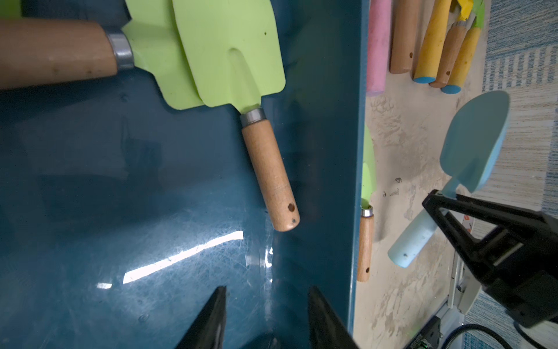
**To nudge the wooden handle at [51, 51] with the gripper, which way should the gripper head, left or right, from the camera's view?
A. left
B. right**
A

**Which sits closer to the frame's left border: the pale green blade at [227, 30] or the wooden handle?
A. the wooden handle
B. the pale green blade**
A

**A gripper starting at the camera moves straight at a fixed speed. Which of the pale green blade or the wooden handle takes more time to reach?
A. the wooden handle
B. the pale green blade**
B

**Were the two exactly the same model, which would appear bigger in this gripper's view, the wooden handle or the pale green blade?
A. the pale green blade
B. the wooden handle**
B

